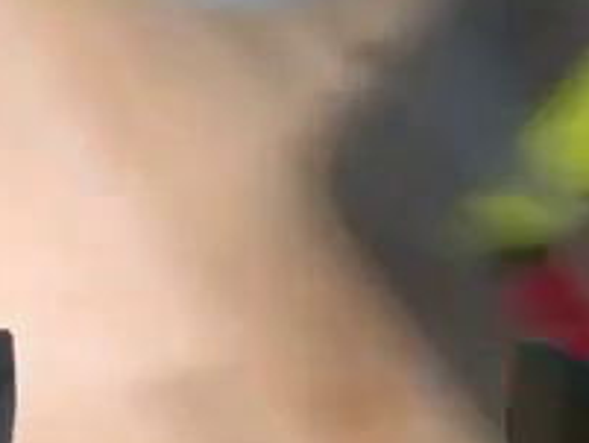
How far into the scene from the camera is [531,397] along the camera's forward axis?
0.104 meters

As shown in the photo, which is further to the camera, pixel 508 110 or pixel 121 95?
pixel 508 110

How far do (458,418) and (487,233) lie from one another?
0.156 ft

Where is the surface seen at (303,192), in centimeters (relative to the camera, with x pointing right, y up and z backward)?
(0.1, 0.7, -24.4)

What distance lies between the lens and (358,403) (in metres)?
0.232

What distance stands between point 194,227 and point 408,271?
5.3 centimetres

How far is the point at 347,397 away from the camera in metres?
0.231

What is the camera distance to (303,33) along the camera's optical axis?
0.850 ft

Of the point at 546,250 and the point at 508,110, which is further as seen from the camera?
the point at 508,110

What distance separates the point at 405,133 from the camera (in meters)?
0.250

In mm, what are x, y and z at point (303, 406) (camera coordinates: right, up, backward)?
(1, -43, -226)

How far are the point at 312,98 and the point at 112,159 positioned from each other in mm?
59

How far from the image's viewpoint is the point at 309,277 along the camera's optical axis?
0.237m

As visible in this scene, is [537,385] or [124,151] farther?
[124,151]

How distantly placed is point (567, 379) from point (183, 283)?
0.443ft

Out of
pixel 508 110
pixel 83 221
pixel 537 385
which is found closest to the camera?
pixel 537 385

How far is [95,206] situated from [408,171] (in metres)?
0.078

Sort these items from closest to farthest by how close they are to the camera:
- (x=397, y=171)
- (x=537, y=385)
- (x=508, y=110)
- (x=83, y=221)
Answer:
(x=537, y=385) < (x=83, y=221) < (x=397, y=171) < (x=508, y=110)

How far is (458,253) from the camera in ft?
0.756

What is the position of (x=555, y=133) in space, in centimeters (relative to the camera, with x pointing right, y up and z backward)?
(6.2, 2.1, -23.9)

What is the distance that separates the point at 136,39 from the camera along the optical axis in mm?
238

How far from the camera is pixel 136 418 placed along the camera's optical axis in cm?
20.8

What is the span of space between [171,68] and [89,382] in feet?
0.269
